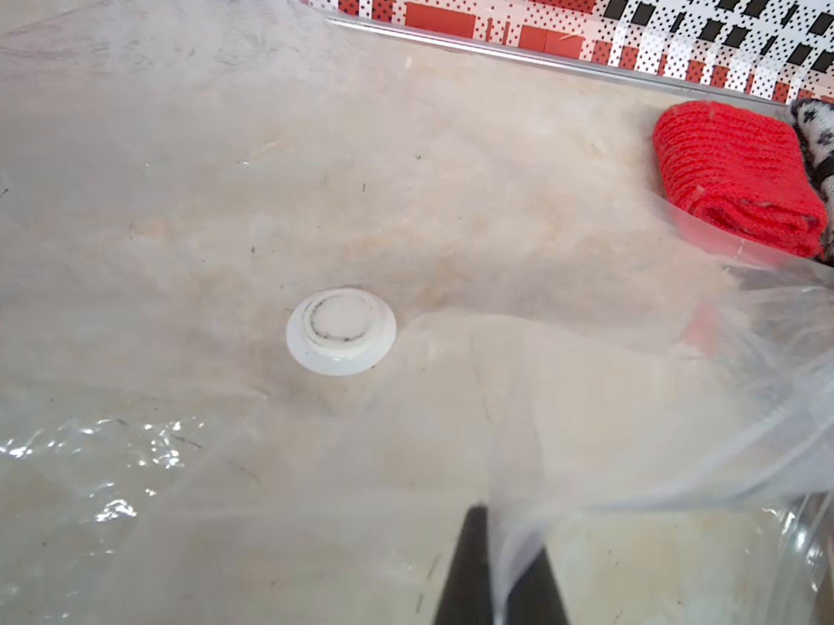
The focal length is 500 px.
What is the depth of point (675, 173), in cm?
37.7
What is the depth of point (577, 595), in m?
0.23
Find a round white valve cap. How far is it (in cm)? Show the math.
Position in the image: (340, 324)
Edges: (286, 331), (396, 331)
Apparent size = 396 - 286 = 110 px
Physical size ≈ 5.6 cm
Depth = focal length · physical size / apparent size = 500 · 5.6 / 110 = 25.5 cm
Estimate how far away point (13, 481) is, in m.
0.20
